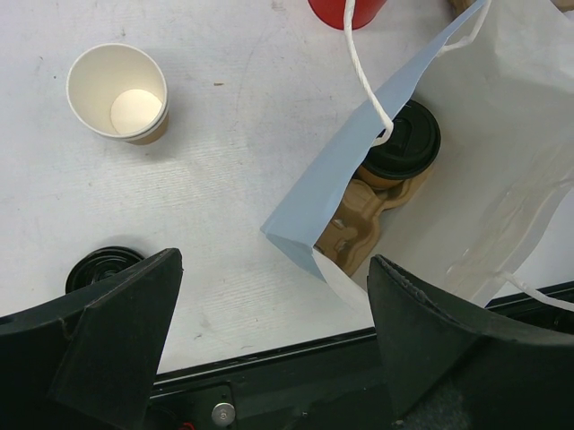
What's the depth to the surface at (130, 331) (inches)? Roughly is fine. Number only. 4
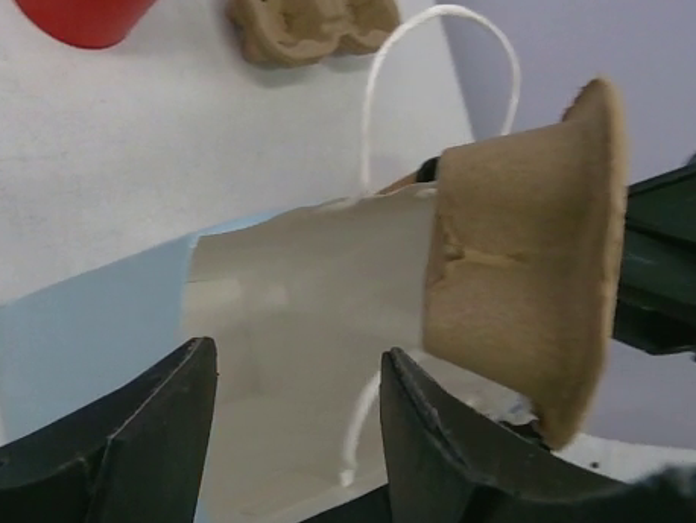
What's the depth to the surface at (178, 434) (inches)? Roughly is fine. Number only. 4
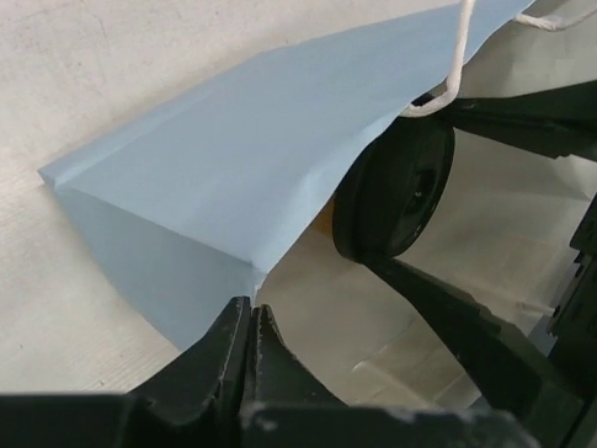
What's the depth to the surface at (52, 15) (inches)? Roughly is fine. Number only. 15
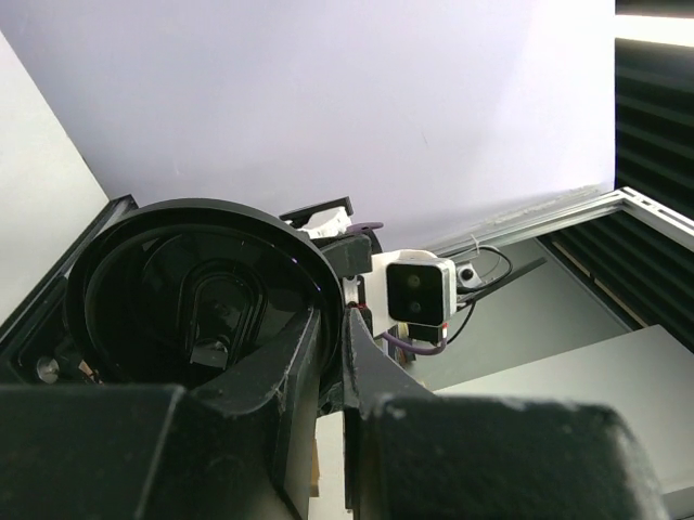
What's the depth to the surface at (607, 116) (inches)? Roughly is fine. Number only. 31
